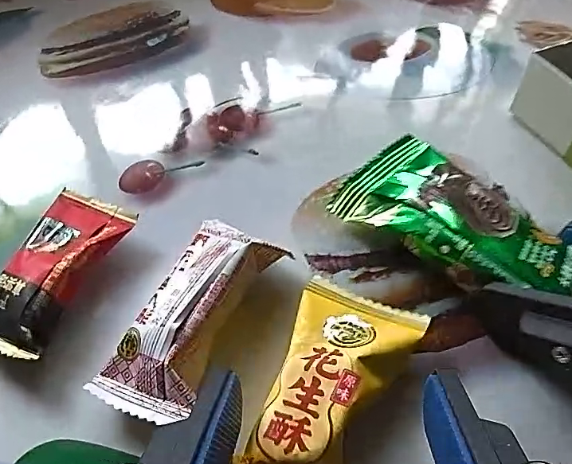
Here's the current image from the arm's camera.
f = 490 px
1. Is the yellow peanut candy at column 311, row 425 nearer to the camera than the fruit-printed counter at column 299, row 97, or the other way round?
The yellow peanut candy
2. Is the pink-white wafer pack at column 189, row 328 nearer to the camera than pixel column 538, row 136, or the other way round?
The pink-white wafer pack at column 189, row 328
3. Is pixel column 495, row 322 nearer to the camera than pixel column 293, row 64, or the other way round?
Pixel column 495, row 322
